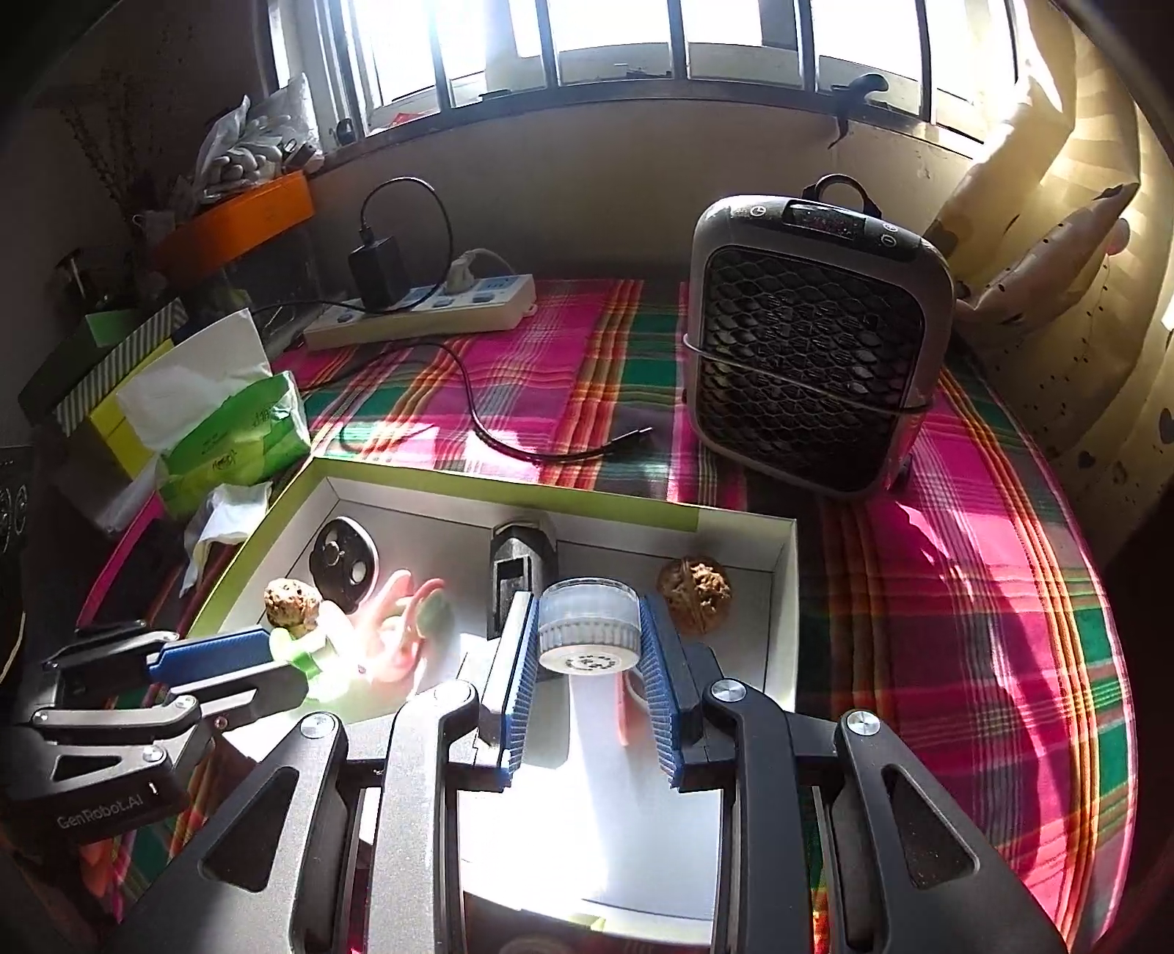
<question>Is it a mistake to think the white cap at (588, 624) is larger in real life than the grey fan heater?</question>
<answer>Yes</answer>
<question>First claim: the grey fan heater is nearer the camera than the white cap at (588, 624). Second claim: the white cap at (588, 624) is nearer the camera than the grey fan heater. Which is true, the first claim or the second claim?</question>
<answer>The second claim</answer>
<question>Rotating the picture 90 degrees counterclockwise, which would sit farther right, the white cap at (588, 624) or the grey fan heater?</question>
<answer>The white cap</answer>
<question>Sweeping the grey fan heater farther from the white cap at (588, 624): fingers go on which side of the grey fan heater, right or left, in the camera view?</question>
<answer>Left</answer>
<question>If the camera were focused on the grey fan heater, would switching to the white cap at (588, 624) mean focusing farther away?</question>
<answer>No</answer>
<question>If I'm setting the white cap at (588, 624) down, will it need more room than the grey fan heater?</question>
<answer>No</answer>
